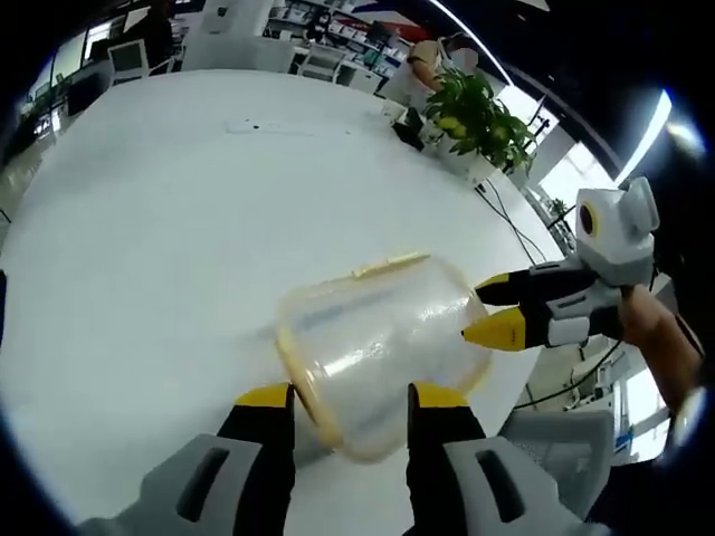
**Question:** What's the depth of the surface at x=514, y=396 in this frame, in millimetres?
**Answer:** I'd say 264 mm.

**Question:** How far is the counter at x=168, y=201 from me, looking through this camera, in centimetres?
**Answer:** I'd estimate 19.1 cm.

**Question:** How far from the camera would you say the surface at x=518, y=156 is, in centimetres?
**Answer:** Its depth is about 49.9 cm.

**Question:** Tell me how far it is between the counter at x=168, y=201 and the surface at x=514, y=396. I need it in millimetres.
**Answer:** Around 527 mm, point to point.

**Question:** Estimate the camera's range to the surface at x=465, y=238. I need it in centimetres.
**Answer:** I'd estimate 42.3 cm.

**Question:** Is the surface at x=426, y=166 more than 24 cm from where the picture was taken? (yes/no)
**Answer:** Yes

